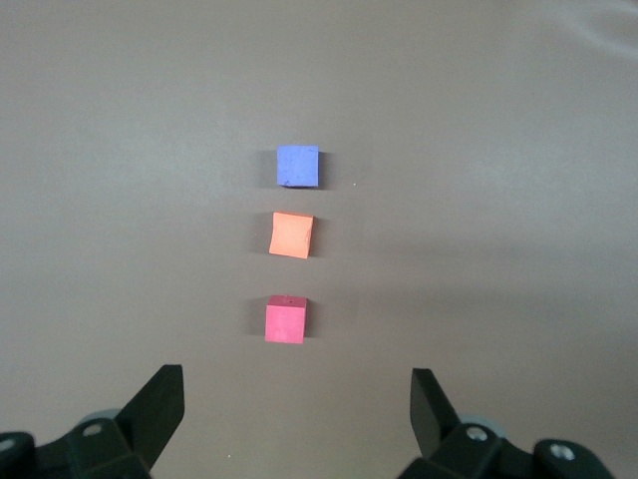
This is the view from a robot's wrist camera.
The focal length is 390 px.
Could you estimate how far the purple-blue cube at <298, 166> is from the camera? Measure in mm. 575 mm
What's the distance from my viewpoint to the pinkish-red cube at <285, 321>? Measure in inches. 23.8 in
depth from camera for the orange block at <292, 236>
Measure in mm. 597 mm
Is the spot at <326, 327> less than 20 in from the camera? nope
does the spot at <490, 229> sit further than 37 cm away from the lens yep
